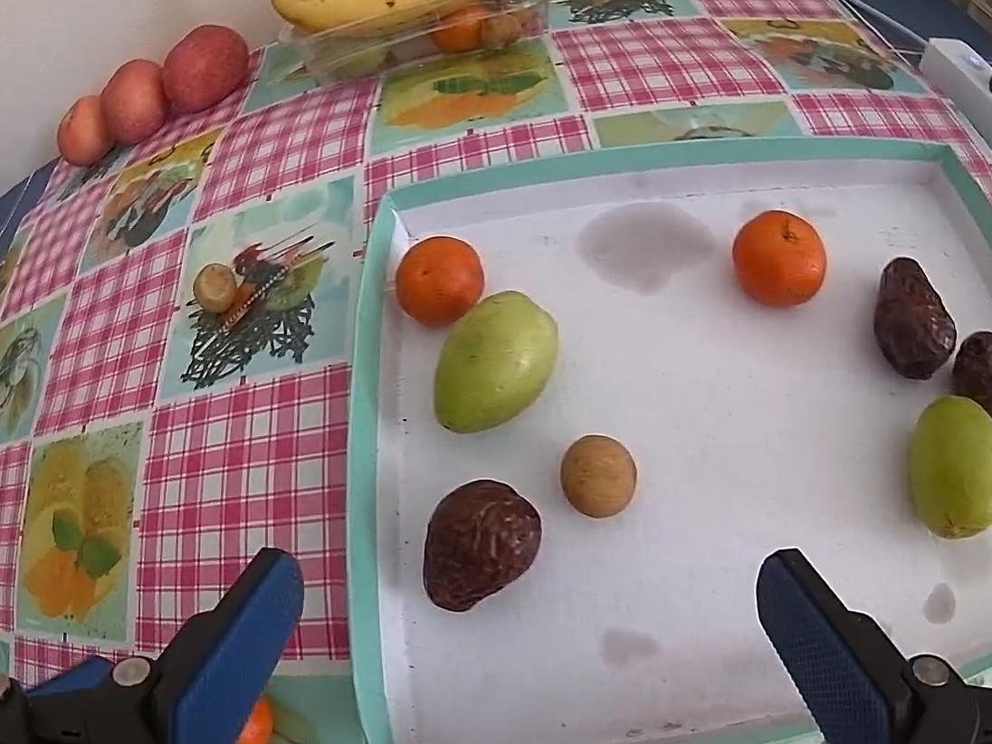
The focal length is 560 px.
Of the small round brown fruit at pixel 596,471 and the tangerine at pixel 777,254, how many sit further right in the photo than the tangerine at pixel 777,254: none or one?
none
Which side of the tangerine at pixel 777,254 is the small round brown fruit at pixel 596,471 not on, left or right?
right
Suppose a robot must pull the tray at pixel 767,425, not push it, so it ends up further off-centre in the image. Which side of the tray at pixel 767,425 should the gripper hold, left or right?
right
From the middle of the image, which direction, left or right, should a sideways sweep go so that it meets the tray at pixel 767,425 on its way to the border?
right
